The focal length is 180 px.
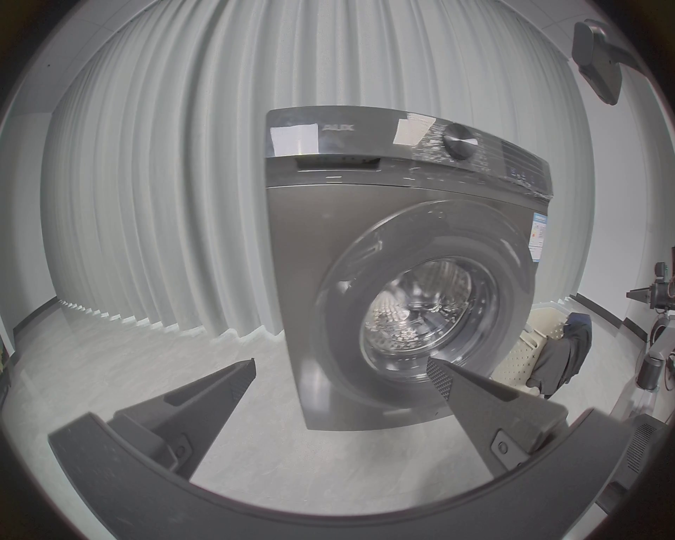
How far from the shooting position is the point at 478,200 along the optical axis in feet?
0.816

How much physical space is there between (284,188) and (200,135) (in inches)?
32.72

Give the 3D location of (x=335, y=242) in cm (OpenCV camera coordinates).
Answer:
(-0.2, -4.2, 27.8)

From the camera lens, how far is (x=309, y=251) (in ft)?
0.930

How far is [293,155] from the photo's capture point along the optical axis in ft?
0.731

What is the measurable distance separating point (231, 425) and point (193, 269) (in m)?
0.727

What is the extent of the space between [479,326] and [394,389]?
0.823 feet

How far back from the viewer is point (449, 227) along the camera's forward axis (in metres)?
0.245

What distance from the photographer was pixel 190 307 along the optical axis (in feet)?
2.975

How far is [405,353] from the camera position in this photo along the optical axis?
1.448 ft

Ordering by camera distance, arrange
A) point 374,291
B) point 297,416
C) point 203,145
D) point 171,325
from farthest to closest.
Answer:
point 171,325 → point 203,145 → point 297,416 → point 374,291

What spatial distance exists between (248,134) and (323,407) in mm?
1015

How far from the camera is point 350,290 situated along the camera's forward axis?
0.920 ft

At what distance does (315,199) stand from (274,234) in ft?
0.275

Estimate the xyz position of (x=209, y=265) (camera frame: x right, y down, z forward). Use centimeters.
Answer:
(-66.3, -2.4, 83.1)

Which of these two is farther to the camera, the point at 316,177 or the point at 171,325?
the point at 171,325

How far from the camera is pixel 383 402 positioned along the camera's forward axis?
15.17 inches

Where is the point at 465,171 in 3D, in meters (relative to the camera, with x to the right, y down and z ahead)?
(0.204, -0.156, 0.230)

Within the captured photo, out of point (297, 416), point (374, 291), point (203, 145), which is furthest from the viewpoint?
point (203, 145)

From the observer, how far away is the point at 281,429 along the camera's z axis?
0.493m

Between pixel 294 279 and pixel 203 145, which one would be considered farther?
pixel 203 145

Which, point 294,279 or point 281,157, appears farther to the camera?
point 294,279

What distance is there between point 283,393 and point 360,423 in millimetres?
336
